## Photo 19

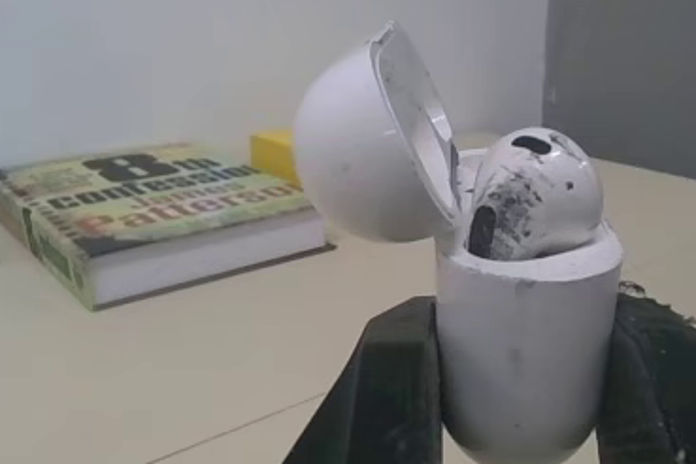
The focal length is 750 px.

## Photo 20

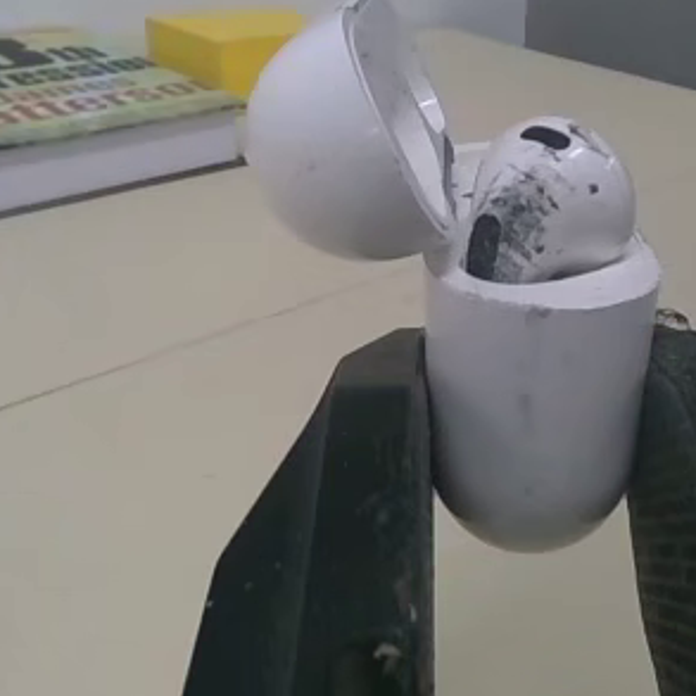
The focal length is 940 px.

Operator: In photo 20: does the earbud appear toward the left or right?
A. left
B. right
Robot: B
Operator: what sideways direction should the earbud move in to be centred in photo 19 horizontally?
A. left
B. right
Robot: A
